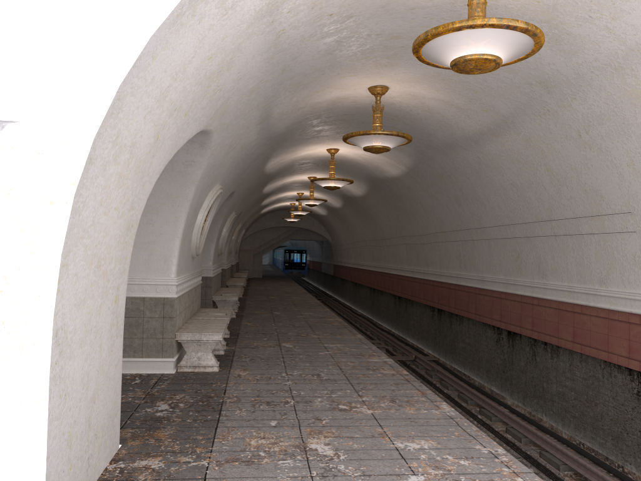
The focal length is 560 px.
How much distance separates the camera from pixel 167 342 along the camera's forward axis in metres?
7.16

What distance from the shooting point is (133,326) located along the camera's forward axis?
712cm

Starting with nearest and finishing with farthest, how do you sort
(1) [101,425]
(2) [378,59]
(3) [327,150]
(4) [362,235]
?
(1) [101,425], (2) [378,59], (3) [327,150], (4) [362,235]

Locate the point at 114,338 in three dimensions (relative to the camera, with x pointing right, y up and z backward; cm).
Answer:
(-155, -74, -418)

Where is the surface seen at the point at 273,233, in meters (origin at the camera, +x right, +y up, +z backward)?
(-2.75, 0.42, -32.73)

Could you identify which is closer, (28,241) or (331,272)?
(28,241)

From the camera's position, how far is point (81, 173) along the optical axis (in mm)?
4702

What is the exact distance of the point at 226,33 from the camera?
156 inches

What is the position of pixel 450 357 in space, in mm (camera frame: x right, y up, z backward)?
(3097, -2783, -13235)

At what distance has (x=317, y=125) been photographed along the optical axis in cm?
1008

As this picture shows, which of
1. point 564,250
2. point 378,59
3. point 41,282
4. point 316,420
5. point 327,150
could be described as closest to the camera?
point 41,282

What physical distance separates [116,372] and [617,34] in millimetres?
5163

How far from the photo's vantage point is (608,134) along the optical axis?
6.24 meters

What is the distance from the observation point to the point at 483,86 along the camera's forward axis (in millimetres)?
7143

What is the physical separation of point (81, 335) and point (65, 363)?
0.92ft

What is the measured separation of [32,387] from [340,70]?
490 cm

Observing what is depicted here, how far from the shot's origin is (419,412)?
5662 millimetres

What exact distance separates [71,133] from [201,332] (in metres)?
3.21

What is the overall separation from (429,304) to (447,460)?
412 inches

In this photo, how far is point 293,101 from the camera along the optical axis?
25.3ft

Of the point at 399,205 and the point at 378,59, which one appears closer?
the point at 378,59

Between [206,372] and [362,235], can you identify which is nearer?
[206,372]

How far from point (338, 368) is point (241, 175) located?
4650mm
